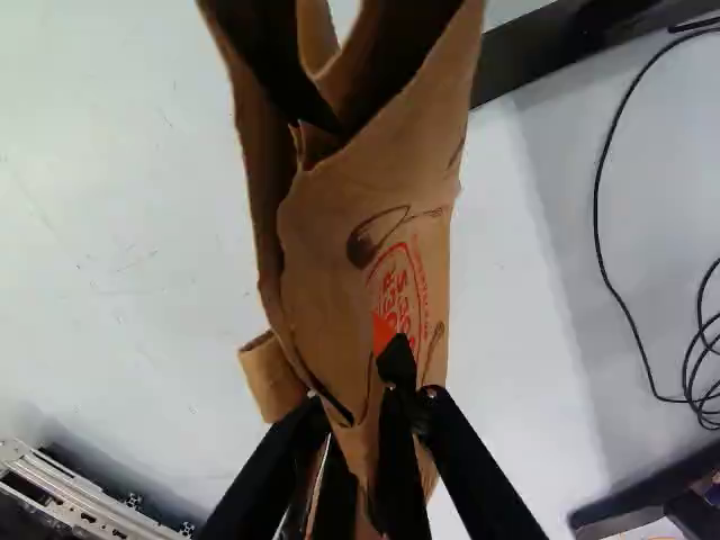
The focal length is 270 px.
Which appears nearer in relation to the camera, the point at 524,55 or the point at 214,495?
the point at 524,55

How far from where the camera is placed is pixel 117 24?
283mm

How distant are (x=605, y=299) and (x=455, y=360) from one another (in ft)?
0.87

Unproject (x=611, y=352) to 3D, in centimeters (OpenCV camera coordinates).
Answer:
(42.0, 12.6, 46.2)

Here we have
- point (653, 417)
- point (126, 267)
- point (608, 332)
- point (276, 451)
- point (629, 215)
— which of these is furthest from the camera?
point (653, 417)

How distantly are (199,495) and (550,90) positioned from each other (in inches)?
32.44

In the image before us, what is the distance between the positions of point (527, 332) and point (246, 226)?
451mm

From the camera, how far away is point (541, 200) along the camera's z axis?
38.1 cm

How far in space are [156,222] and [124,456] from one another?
38.9cm

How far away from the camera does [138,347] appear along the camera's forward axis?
379mm

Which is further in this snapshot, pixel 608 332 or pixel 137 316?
pixel 608 332

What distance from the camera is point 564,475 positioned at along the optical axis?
529 millimetres

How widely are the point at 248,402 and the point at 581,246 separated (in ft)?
1.85

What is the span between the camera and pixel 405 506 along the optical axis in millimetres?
82

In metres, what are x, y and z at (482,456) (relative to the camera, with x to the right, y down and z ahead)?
(0.041, 0.064, 0.097)

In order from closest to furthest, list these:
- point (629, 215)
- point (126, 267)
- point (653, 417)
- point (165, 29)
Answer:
point (165, 29)
point (126, 267)
point (629, 215)
point (653, 417)

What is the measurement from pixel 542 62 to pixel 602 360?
472 mm

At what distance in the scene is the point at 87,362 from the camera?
1.238 feet

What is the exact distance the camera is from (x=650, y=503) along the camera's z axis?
0.53 m

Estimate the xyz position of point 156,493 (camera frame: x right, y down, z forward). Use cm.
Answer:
(-36.6, 36.4, 44.5)

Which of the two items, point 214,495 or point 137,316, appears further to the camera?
point 214,495

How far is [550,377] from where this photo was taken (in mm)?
461

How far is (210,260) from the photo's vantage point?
14.08 inches
